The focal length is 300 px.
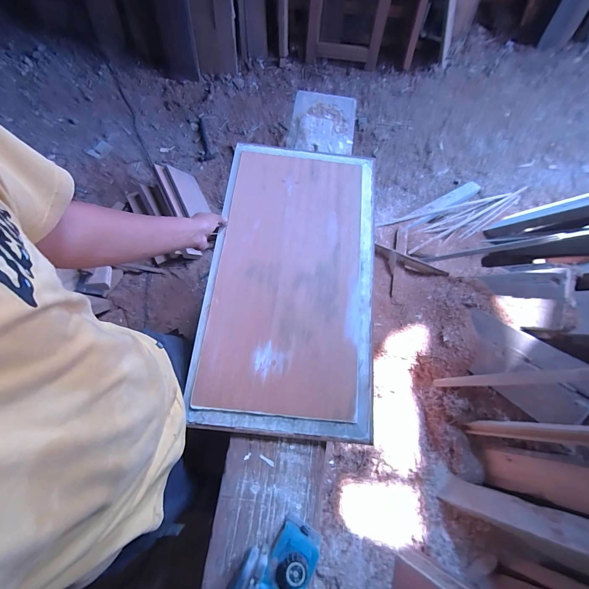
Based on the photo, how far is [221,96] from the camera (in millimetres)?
1883

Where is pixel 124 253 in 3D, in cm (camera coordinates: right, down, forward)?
(-27.2, -6.6, 47.4)

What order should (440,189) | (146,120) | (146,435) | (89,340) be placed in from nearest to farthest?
(89,340) → (146,435) → (440,189) → (146,120)

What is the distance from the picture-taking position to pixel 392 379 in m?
1.078

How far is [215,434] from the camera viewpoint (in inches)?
44.95

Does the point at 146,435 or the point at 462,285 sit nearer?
the point at 146,435

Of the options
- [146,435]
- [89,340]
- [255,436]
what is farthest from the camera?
[255,436]

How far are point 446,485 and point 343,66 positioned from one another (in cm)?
225.5

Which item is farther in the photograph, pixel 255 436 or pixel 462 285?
pixel 462 285

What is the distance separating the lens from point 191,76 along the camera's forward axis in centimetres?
191.2

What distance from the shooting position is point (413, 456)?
95.7 centimetres

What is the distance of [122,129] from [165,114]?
10.77 inches

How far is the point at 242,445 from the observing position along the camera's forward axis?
616 millimetres

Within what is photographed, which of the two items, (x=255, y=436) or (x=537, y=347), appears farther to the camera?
(x=537, y=347)

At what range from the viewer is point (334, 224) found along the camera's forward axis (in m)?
0.759

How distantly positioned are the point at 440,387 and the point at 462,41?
2.256 metres

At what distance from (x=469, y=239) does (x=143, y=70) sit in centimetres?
221.4

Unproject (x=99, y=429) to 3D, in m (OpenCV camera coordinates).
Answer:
(-0.178, 0.123, 0.269)

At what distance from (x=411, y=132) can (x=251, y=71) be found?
1116 millimetres

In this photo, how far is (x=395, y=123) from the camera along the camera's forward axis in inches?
71.60

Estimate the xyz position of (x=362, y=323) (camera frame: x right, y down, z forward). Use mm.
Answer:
(160, 69, 699)

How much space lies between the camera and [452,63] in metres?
1.924

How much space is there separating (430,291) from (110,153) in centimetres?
184.5
